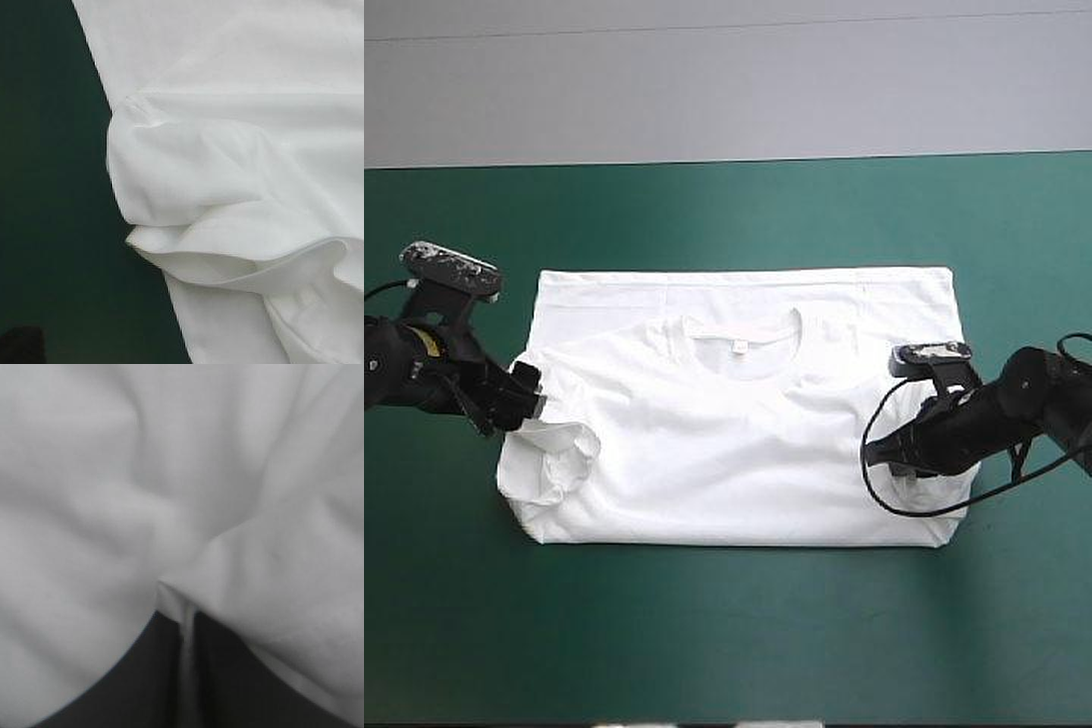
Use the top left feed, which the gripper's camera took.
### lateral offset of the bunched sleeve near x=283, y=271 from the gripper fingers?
Right: 1.2 inches

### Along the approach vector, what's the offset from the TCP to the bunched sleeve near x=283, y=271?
~5.6 inches

